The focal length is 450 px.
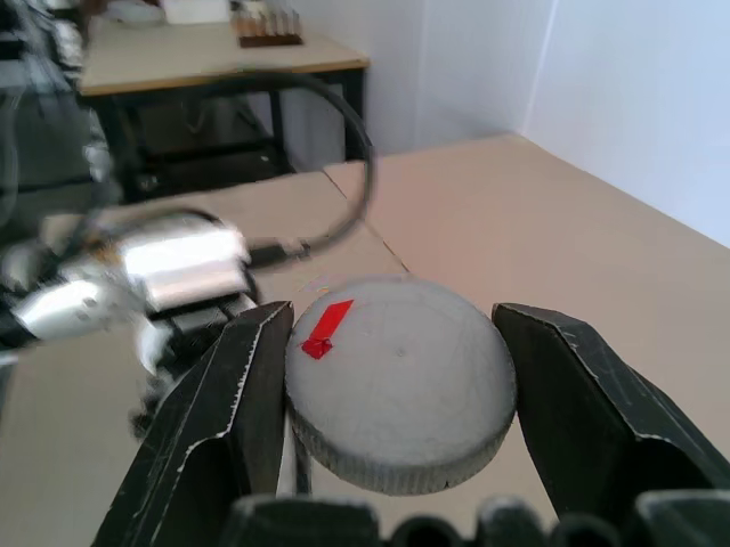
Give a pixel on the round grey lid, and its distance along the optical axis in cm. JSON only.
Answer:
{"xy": [399, 383], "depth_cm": 8.3}

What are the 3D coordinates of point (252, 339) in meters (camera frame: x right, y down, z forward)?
(-0.018, 0.011, 0.076)

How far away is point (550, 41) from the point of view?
2.655 ft

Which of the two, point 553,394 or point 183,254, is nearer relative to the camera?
point 553,394

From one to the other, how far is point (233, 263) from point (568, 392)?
0.16m

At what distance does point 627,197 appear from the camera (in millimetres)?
682

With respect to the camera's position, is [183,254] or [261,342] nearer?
[261,342]

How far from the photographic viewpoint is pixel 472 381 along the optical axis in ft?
0.27

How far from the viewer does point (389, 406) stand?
0.08 meters

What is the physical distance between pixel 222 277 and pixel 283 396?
0.421 ft

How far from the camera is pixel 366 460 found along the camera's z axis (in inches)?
2.92

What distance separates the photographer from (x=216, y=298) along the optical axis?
0.696 feet

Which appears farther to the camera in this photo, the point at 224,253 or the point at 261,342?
the point at 224,253

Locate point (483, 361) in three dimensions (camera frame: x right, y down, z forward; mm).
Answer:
(24, 17, 87)

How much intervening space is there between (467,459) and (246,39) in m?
1.54

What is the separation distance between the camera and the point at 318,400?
0.08m

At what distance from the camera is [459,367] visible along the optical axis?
8.6cm
